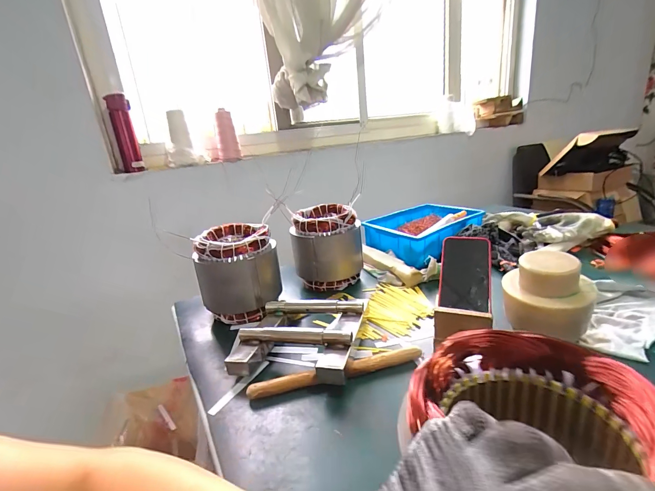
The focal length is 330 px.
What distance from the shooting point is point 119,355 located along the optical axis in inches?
43.42

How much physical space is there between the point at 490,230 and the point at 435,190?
97.3 cm

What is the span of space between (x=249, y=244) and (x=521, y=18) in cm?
207.0

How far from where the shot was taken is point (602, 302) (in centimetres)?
55.9

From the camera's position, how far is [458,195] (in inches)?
69.83

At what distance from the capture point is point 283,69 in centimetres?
102.6

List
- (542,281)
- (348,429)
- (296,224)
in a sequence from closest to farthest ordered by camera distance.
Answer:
1. (348,429)
2. (542,281)
3. (296,224)

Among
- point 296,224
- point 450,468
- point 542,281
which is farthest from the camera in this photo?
point 296,224

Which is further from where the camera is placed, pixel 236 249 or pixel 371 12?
pixel 371 12

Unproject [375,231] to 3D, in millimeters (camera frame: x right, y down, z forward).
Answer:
(122, -36, 833)

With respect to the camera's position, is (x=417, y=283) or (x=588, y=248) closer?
(x=417, y=283)

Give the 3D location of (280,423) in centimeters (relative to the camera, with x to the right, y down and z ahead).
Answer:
(-5.8, 21.8, 40.0)

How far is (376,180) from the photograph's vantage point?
161.7 centimetres

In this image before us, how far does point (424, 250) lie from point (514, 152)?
1.415 m

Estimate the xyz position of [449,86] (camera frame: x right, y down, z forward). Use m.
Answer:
(0.678, -0.883, 1.810)

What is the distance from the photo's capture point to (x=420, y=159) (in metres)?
1.512

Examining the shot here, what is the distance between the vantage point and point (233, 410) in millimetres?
428

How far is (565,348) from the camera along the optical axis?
0.235 meters

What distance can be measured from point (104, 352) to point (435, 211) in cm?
117.1

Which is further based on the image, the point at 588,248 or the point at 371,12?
the point at 371,12

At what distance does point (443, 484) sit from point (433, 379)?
9.6 cm

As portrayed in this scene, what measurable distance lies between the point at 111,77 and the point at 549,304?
1.138 m

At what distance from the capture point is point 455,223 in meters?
0.802
